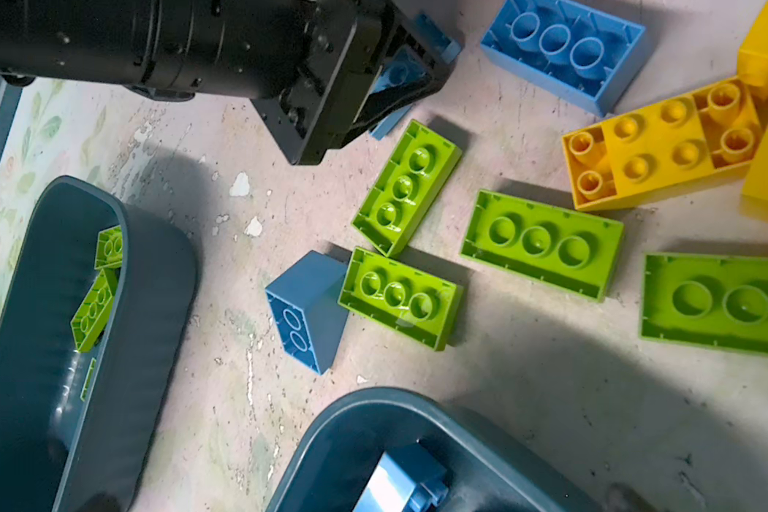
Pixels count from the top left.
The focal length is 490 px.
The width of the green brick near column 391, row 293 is 31 mm.
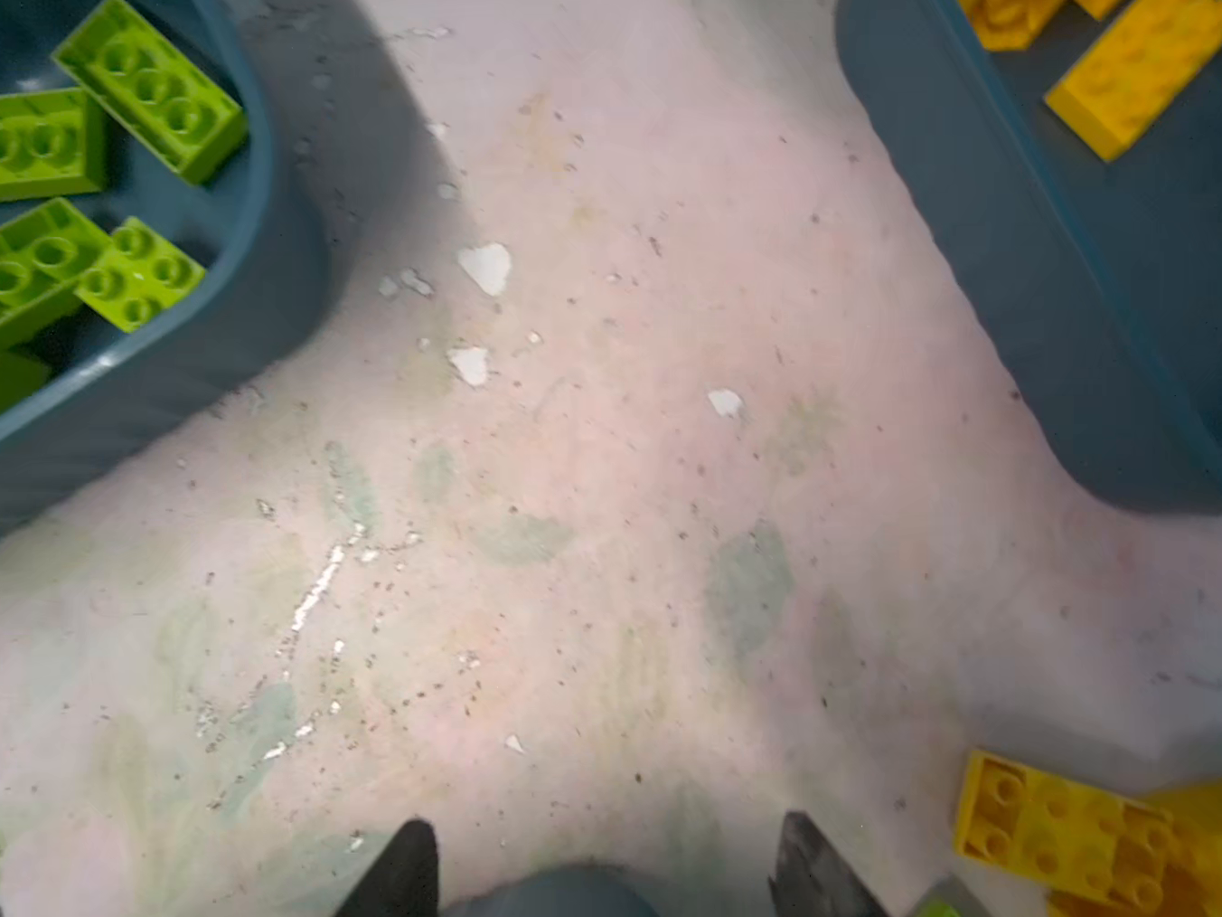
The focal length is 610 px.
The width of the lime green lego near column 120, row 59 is 32 mm.
